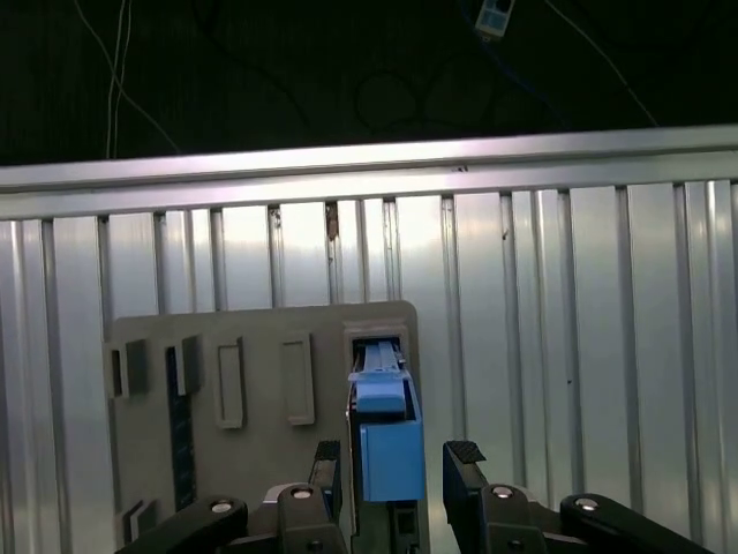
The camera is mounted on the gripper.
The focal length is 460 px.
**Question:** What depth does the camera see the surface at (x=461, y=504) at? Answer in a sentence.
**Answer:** It's 0.125 m away.

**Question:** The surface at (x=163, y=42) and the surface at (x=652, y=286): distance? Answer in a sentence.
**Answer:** My estimate is 1.246 m.

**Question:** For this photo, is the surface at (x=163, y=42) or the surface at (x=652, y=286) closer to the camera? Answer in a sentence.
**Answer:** That's the surface at (x=652, y=286).

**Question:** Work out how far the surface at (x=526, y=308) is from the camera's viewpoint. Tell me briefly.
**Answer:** Roughly 0.313 m from the viewpoint.

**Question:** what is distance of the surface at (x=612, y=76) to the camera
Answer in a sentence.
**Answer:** That's 1.119 m.

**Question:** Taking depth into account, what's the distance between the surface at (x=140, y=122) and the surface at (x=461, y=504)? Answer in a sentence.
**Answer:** I'd say 1.271 m.

